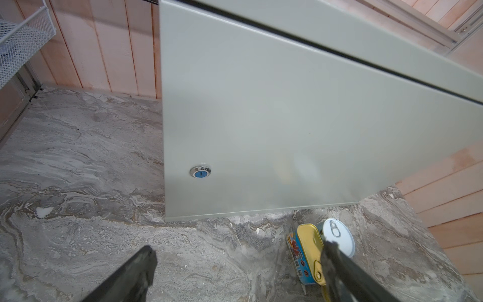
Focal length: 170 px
left or right from the gripper to the small round chrome lock	left
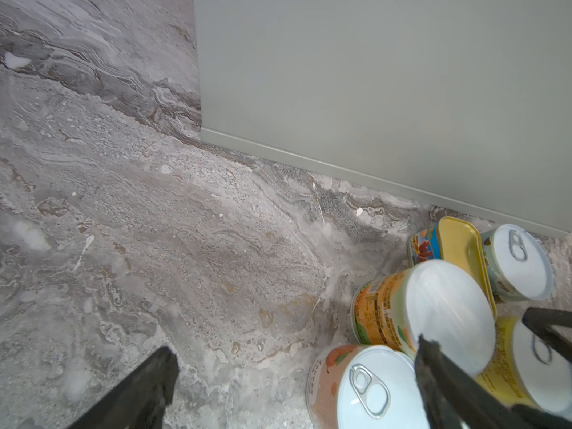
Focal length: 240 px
left or right from the gripper to the gold oblong tin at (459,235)	right
